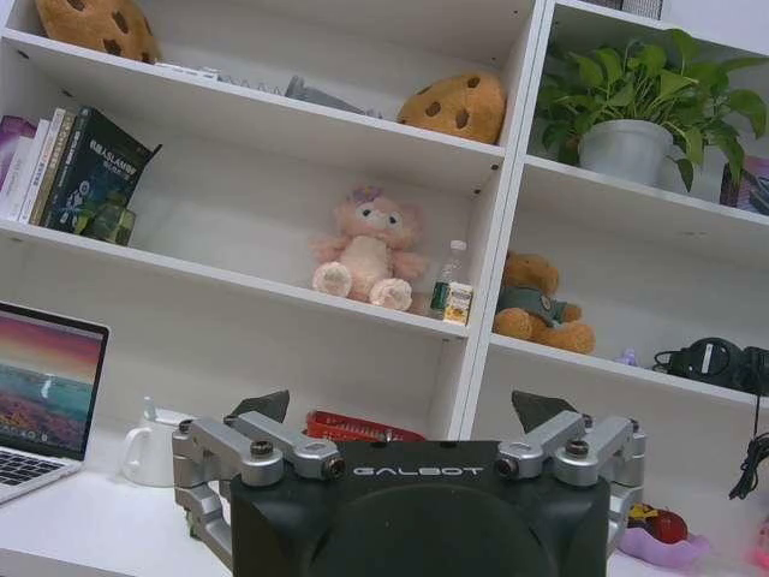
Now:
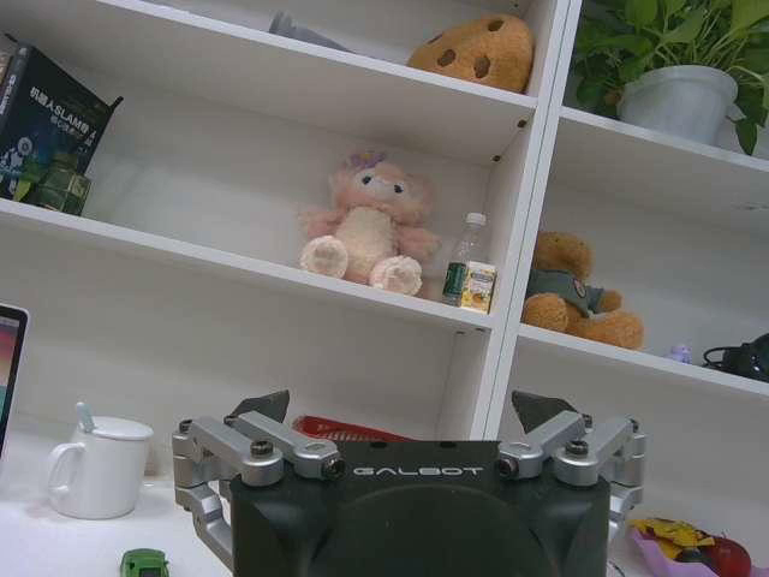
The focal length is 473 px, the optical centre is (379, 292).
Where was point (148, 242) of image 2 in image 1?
[190, 269]
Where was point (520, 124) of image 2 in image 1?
[494, 167]
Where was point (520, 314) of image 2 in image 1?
[492, 325]
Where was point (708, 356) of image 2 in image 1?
[658, 358]
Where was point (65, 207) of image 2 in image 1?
[116, 238]
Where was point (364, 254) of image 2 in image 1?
[365, 275]
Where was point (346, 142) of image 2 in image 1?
[349, 178]
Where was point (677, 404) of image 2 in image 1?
[633, 400]
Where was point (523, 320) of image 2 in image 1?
[494, 330]
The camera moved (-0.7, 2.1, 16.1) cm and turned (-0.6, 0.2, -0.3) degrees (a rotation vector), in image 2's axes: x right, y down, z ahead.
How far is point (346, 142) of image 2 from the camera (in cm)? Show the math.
Same point in image 1: (349, 178)
Lens distortion: small
Without the rotation = (349, 178) rotated by (0.6, -0.2, 0.3) degrees = (348, 173)
Parallax in y = 173 - 142 = 31 px
Pixels from centre = 173 - 292 = -119 px
Depth = (focal length * move down - pixels from centre * move ahead) / parallax = (473 * 2.1 - (-119) * 16.1) / 31 = (993.3 - (-1915.9)) / 31 = 2909.2 / 31 = 93.8 cm
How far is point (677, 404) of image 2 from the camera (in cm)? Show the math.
Same point in image 1: (633, 400)
Lens distortion: small
Without the rotation = (633, 400) rotated by (0.6, -0.2, 0.3) degrees = (630, 396)
Parallax in x = 630 - 677 = -47 px
Pixels from centre = 630 - 379 = 251 px
Depth = (focal length * move right - pixels from centre * move ahead) / parallax = (473 * (-0.7) - 251 * 16.1) / (-47) = (-331.1 - 4041.1) / (-47) = -4372.2 / (-47) = 93.0 cm
